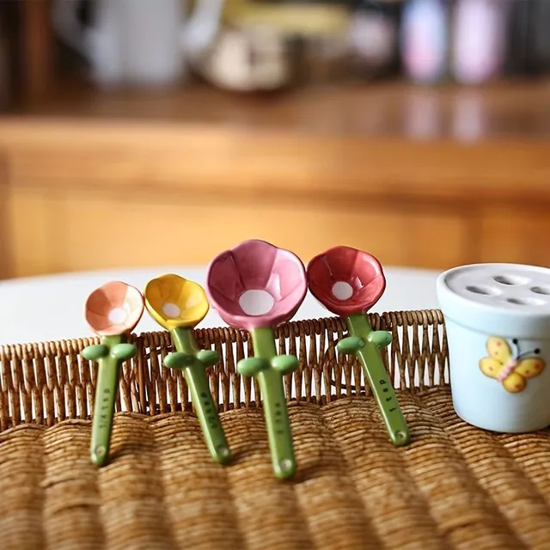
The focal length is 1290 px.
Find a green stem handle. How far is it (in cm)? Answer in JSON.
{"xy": [273, 396], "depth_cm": 60.7}
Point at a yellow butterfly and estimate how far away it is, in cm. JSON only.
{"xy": [510, 364], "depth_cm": 62.2}
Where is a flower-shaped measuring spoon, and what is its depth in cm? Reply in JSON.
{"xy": [258, 310], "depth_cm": 64.0}
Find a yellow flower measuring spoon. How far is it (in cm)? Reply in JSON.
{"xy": [188, 357], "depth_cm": 61.7}
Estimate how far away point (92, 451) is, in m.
0.607
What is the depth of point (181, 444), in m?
0.623
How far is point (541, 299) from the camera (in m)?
0.627
